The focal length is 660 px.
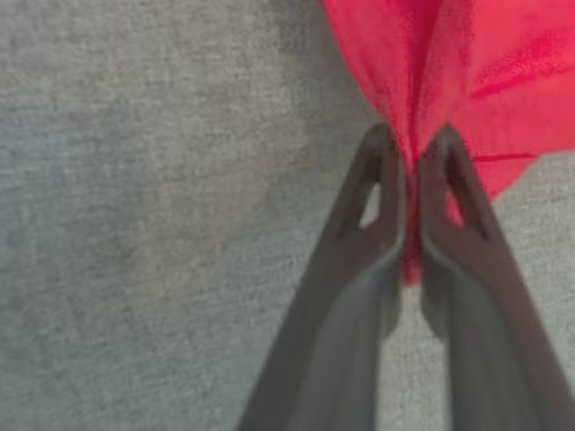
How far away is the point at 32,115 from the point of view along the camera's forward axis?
117 mm

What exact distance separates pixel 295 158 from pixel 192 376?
0.047 metres

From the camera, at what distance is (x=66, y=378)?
130 mm

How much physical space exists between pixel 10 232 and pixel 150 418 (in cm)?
4.4

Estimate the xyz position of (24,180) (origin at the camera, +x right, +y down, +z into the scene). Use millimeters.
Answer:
(-44, -6, 120)

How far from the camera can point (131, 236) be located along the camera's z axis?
0.126 m

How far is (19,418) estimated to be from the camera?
0.130m

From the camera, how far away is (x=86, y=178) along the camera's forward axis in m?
0.122

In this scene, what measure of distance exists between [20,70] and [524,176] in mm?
104

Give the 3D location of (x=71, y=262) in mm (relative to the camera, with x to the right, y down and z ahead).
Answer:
(-37, 8, 125)

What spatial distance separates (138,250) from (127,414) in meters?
0.032

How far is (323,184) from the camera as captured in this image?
0.433ft

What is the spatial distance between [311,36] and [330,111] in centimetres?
1.5

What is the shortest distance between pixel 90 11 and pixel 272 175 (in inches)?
1.74

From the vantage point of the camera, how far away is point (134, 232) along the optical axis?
0.126 metres

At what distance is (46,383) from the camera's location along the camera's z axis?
0.130 m

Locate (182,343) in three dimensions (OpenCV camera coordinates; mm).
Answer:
(-19, 24, 134)

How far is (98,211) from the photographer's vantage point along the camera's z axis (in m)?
0.124
